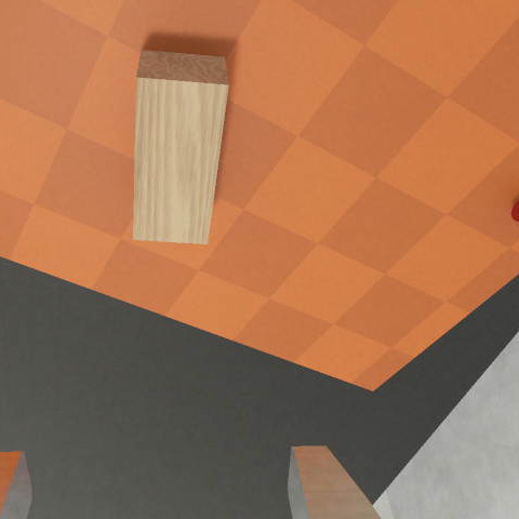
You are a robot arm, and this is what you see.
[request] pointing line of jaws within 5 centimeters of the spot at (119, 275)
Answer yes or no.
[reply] No
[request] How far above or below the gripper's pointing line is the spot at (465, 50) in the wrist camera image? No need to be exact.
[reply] Up by 6 centimeters
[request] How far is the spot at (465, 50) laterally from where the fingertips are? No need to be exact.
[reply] Right by 15 centimeters
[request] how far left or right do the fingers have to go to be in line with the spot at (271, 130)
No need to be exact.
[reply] Right by 6 centimeters
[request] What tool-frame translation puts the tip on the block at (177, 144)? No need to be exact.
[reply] Right by 0 centimeters, up by 1 centimeter, forward by 20 centimeters
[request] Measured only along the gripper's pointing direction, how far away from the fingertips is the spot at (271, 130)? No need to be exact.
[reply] Roughly 24 centimeters
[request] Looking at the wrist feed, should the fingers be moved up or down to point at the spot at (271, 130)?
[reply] Up
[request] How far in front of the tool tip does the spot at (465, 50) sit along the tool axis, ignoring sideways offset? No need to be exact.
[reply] Roughly 22 centimeters
